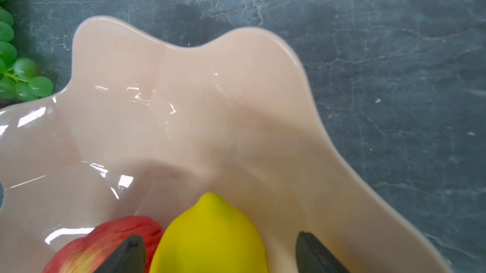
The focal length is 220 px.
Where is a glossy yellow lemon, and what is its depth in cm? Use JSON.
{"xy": [208, 270], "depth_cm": 9.3}
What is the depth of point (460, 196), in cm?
11.7
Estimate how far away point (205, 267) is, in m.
0.093
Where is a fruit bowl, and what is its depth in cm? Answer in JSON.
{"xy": [167, 123], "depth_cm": 15.1}
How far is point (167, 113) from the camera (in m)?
0.146
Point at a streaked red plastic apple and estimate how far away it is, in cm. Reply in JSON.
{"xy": [84, 254], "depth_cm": 10.4}
